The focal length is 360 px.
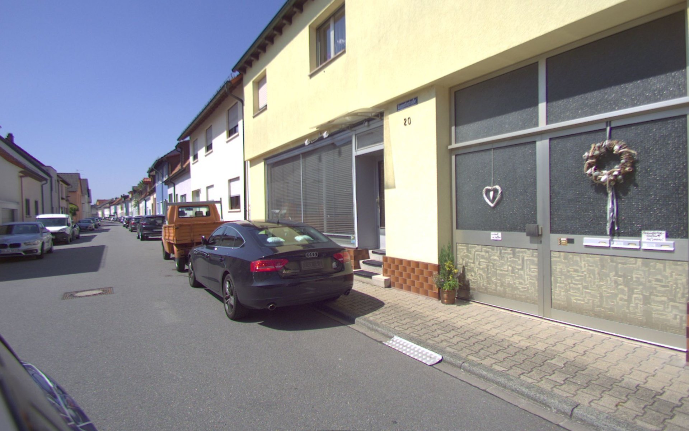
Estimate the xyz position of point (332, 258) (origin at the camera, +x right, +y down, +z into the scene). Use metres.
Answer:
(-0.09, 0.60, 5.06)

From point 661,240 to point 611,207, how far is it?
1.72 ft

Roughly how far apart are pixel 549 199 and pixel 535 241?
54 cm

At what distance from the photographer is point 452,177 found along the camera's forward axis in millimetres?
5717

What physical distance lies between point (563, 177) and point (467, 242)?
5.64ft

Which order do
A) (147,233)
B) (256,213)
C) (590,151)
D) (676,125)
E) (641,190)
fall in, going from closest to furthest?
(676,125)
(641,190)
(590,151)
(256,213)
(147,233)

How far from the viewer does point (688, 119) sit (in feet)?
11.2

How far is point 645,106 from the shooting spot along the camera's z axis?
356 centimetres

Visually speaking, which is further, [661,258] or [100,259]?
[100,259]

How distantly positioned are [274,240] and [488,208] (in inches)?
128

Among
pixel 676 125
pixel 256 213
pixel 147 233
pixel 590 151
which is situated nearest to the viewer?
pixel 676 125

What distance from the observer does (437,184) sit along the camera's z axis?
18.3 ft

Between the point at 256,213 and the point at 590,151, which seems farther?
the point at 256,213

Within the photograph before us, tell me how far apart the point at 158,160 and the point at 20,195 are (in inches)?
413

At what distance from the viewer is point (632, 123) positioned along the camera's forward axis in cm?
369

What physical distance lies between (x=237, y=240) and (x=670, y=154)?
5273mm

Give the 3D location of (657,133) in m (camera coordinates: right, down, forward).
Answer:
(3.16, -0.78, 3.56)

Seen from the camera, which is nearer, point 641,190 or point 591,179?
point 641,190

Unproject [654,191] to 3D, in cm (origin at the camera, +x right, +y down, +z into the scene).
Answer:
(316, -23, 359)

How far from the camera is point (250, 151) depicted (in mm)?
12570

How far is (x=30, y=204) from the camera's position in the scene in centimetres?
2688

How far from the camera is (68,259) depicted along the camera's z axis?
539 inches

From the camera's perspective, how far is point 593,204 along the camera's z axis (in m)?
4.08
